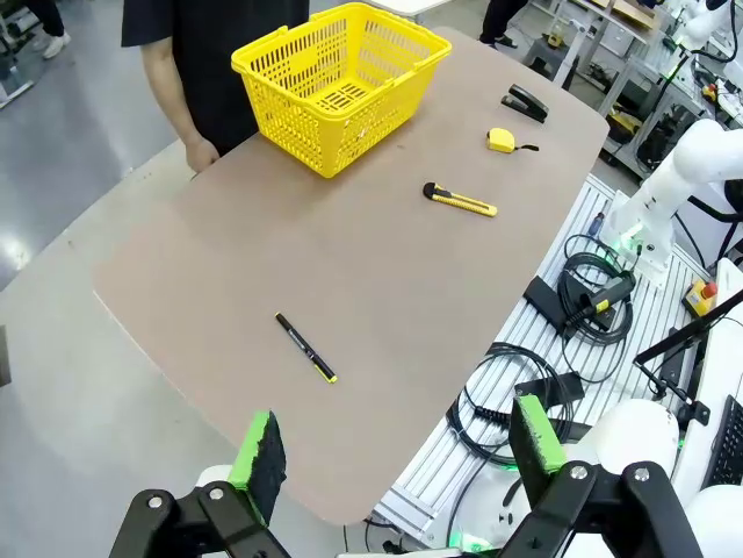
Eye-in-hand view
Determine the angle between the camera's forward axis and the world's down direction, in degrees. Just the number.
29
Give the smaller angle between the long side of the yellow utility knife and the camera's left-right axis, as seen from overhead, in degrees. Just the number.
18
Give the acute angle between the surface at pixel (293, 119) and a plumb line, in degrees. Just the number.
8
